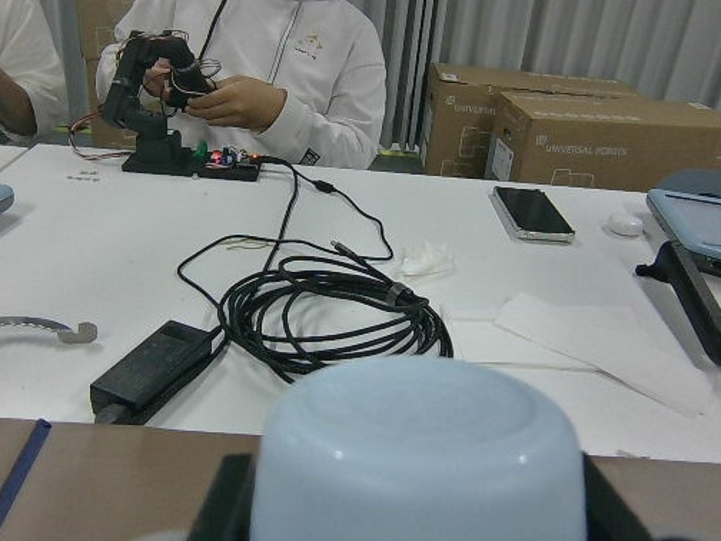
### what is distance of the spot at (x=587, y=444) to the camera
I need it in feet. Roughly is fine. Leave out the unit.
2

### I'd like to know which is nearer the camera: the spot at (x=507, y=3) or the spot at (x=375, y=400).
spot at (x=375, y=400)

### What's the depth to the spot at (x=185, y=203)? I need it in feet. Roughly is fine. Leave out the unit.
3

